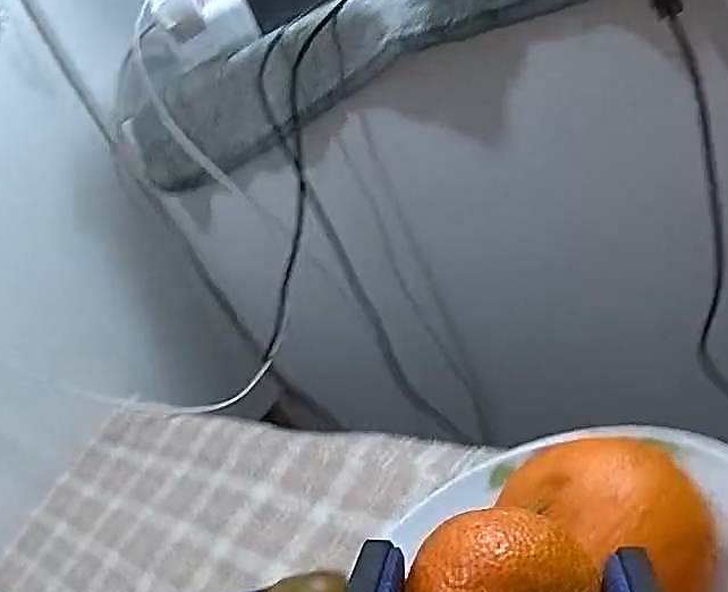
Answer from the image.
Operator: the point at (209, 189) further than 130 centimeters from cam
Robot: No.
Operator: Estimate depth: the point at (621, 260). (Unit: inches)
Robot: Estimated at 14.7 inches.
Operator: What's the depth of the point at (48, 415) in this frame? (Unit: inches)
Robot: Roughly 21.2 inches from the viewpoint.
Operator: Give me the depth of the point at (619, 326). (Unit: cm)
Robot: It's about 40.7 centimeters away.
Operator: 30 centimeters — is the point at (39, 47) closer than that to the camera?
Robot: No.
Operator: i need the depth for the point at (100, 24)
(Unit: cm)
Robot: Approximately 57.0 centimeters.
